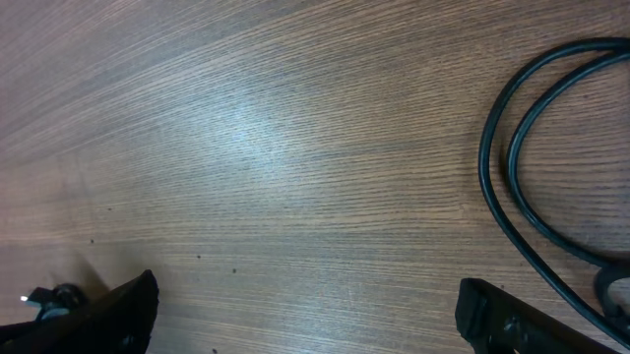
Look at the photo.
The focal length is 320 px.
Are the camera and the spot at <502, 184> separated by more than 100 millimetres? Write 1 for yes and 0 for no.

1

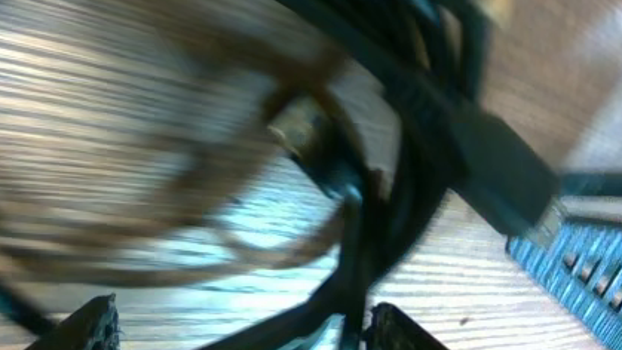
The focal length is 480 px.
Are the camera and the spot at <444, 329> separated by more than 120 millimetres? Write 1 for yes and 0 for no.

1

